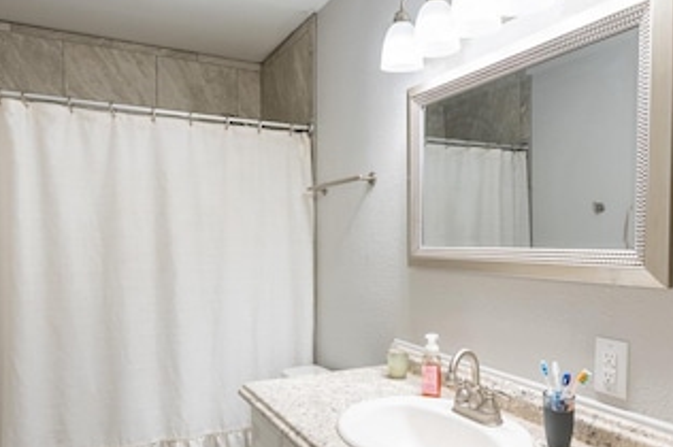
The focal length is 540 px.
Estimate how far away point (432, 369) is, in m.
1.528
